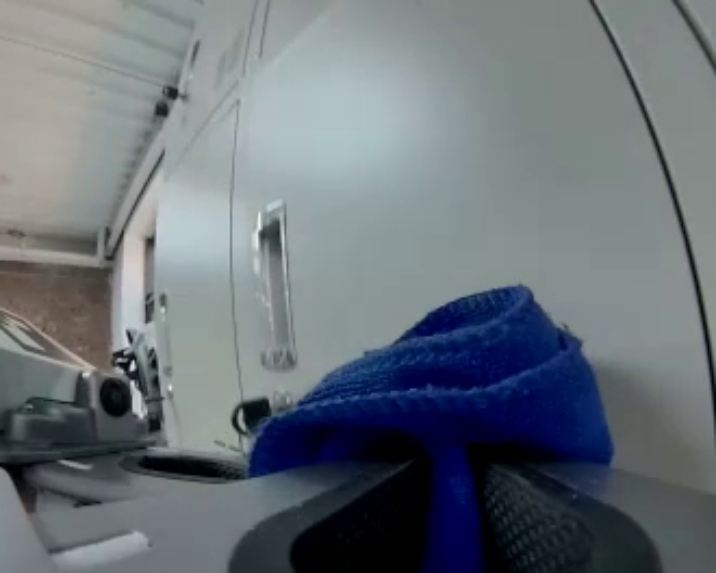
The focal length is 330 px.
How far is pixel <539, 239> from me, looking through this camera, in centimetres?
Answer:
10.4 centimetres
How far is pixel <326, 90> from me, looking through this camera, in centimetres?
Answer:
20.4 centimetres
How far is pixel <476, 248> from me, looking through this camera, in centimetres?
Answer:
12.3 centimetres
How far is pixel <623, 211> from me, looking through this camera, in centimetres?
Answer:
8.2 centimetres
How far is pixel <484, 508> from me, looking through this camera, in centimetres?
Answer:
8.5 centimetres
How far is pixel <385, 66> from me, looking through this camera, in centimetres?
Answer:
16.6 centimetres
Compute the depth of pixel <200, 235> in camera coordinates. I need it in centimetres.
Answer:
34.4 centimetres
